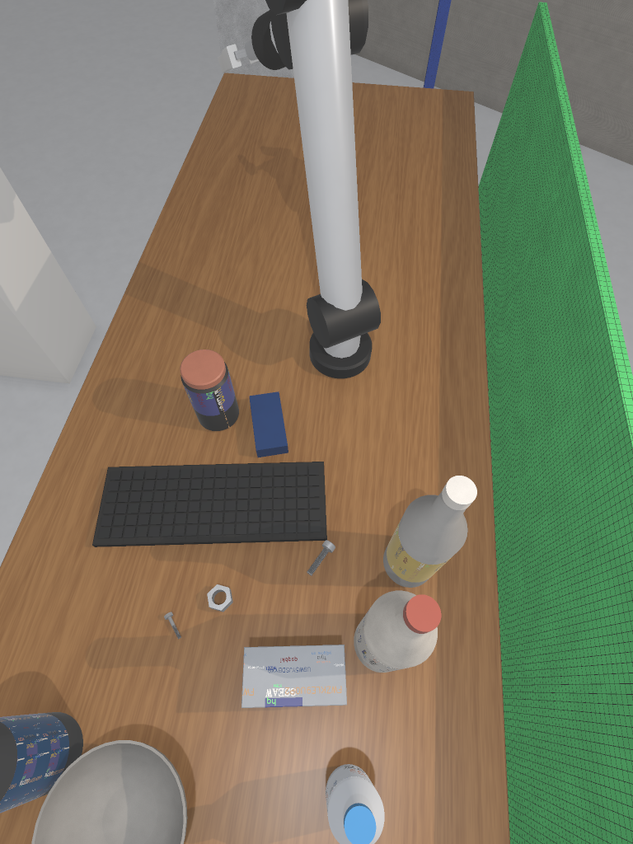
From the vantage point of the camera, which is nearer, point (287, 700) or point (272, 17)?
point (287, 700)

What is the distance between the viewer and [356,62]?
3075 mm

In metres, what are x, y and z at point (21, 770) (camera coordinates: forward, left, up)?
(0.478, 0.298, -0.351)

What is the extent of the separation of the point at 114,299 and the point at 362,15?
1744 millimetres

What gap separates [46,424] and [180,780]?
1536mm

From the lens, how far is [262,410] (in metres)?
0.820

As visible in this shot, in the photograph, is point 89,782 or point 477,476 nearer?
point 89,782

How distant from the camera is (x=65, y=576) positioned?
71.1 centimetres

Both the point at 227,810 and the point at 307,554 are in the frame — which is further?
the point at 307,554

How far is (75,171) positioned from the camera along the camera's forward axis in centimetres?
249.9

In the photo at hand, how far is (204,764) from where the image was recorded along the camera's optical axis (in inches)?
23.58

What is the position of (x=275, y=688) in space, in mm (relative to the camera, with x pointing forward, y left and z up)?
(570, 49, -321)

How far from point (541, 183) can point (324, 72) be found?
692 millimetres

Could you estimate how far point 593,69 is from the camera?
2.378 m

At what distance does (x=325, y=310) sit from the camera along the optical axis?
2.506ft

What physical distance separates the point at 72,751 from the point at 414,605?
0.487 meters

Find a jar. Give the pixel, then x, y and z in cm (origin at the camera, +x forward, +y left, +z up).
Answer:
(209, 389), at (72.0, 16.2, 4.9)

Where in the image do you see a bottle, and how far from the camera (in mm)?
(397, 631), 457 mm

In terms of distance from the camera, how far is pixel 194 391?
720 mm
